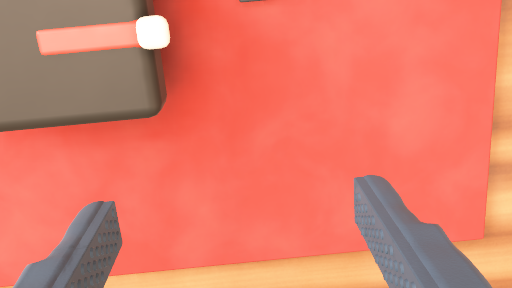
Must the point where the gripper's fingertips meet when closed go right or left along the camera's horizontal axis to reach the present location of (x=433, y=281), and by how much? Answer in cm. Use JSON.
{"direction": "right", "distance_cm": 4.5}

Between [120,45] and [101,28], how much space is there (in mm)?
12

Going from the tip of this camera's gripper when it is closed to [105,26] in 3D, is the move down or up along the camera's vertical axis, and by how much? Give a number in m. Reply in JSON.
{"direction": "up", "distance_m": 0.080}

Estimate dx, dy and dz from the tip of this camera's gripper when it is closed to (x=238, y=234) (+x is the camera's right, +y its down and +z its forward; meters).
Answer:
(-0.006, 0.040, 0.169)

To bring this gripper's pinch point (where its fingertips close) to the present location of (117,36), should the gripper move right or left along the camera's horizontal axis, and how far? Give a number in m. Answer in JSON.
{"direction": "left", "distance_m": 0.061}

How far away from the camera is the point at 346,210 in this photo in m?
0.333

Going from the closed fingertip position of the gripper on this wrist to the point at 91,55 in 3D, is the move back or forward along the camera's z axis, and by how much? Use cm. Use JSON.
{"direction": "forward", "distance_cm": 7.3}

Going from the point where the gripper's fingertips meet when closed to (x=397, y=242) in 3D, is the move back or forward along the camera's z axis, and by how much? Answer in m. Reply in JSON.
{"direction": "back", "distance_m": 0.045}

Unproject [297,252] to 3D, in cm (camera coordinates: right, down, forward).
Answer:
(2.9, 7.7, 34.2)

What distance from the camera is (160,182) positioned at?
0.321 metres

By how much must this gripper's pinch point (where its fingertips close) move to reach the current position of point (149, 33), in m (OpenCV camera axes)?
(-0.045, -0.076, 0.066)

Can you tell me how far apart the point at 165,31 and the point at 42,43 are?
6.1cm

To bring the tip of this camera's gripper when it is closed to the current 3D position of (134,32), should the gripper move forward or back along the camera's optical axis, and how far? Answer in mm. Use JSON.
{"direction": "forward", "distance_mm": 69}

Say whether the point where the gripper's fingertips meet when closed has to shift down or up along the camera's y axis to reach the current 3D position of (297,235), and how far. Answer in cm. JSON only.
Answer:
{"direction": "down", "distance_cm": 4.1}

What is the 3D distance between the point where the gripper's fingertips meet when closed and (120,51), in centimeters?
11.7

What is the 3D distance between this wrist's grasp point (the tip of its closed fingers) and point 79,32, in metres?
0.130

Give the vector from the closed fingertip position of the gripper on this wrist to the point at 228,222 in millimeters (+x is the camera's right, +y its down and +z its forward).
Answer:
(-12, 31, 165)

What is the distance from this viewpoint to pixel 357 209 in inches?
6.28

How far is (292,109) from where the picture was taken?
0.308m
